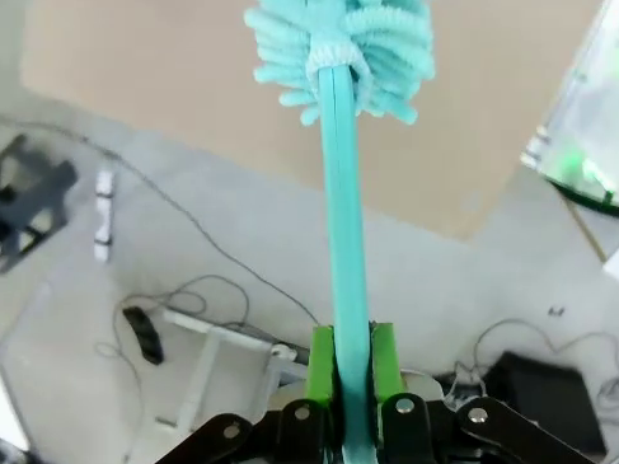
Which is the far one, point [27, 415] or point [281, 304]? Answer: point [27, 415]
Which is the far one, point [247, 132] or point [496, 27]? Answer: point [247, 132]
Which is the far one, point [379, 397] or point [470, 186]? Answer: point [470, 186]
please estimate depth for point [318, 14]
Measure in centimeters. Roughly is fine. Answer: 12 cm
